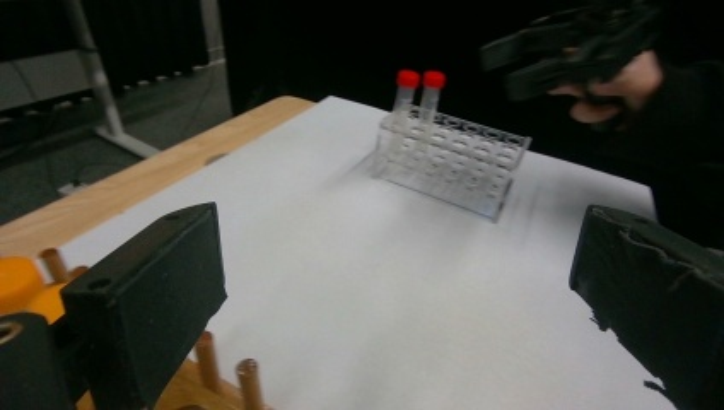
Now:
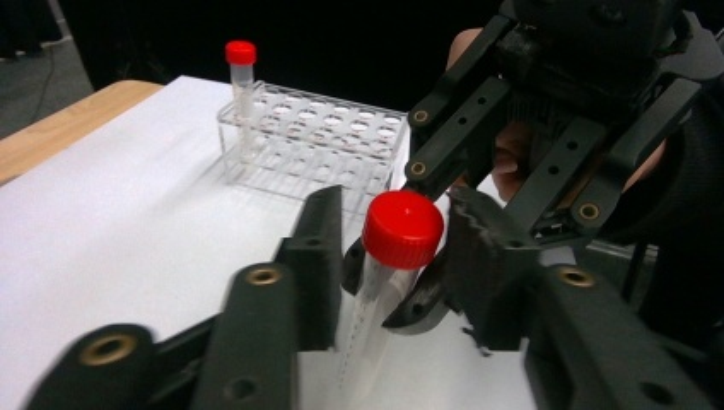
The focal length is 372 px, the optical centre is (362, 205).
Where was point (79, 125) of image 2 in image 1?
[258, 125]
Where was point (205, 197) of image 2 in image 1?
[356, 184]
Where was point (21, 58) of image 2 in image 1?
[177, 78]
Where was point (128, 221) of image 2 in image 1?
[304, 192]
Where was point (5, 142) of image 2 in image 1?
[213, 131]
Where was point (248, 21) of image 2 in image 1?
[370, 58]
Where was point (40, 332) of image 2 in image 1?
[257, 249]
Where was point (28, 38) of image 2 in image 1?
[185, 62]
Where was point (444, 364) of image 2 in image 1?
[547, 328]
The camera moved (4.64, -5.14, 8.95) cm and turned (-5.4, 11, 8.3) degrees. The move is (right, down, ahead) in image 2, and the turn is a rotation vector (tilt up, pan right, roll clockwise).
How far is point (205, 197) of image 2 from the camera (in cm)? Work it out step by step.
In image 1: (356, 184)
Lens distortion: small
Without the rotation = (356, 184) rotated by (5.4, -11, -8.3) degrees = (278, 154)
Shift in x = 278 - 205 = 73 px
Pixels from centre = 278 - 362 = -84 px
Depth = (focal length * move right - pixels from centre * move ahead) / shift = (372 * 4.64 - (-84) * 8.95) / 73 = (1726.08 - (-751.8)) / 73 = 2477.88 / 73 = 33.9 cm
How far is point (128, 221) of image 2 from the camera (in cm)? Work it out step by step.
In image 1: (304, 192)
Lens distortion: small
Without the rotation = (304, 192) rotated by (5.4, -11, -8.3) degrees = (223, 170)
Shift in x = 223 - 128 = 95 px
Pixels from centre = 223 - 362 = -139 px
Depth = (focal length * move right - pixels from centre * move ahead) / shift = (372 * 4.64 - (-139) * 8.95) / 95 = (1726.08 - (-1244.05)) / 95 = 2970.13 / 95 = 31.3 cm
